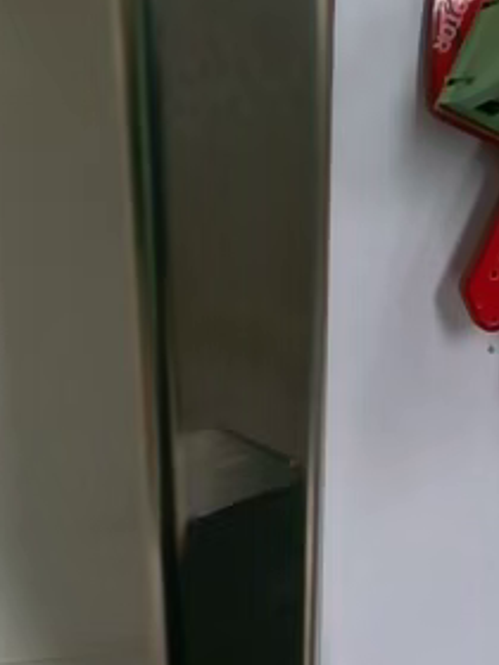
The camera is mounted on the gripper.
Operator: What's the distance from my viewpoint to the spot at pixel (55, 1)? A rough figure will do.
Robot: 9 cm
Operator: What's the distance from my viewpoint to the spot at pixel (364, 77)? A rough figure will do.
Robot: 10 cm
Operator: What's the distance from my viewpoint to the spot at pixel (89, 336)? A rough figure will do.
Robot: 10 cm
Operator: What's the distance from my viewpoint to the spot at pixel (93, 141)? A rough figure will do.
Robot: 10 cm
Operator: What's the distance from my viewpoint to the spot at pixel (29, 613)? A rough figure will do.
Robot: 11 cm
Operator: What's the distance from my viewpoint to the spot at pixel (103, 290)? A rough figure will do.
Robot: 10 cm
